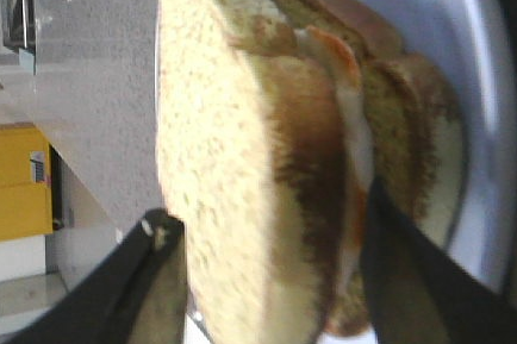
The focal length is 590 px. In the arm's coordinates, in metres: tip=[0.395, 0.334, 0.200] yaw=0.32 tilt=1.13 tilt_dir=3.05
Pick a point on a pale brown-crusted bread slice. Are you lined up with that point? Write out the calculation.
Pale brown-crusted bread slice: pixel (250, 138)
Spot straight below the gripper: (320, 243)
Error right in the picture ≈ -0.014 m
Error up in the picture ≈ 0.021 m
Picture right, in the arm's axes = (cos(yaw), sin(yaw)) = (cos(0.32), sin(0.32)) = (0.949, 0.315)
Picture up, in the arm's axes = (-sin(yaw), cos(yaw)) = (-0.315, 0.949)
Move = error right * picture right + error up * picture up = -0.014 * (0.949, 0.315) + 0.021 * (-0.315, 0.949) = (-0.020, 0.016) m
Target = tip + move = (0.395, 0.334) + (-0.020, 0.016) = (0.375, 0.350) m
Distance to move = sqrt((-0.020)^2 + 0.016^2) = 0.026 m
Lined up (within 0.02 m)? 0.026 >= 0.02, so no
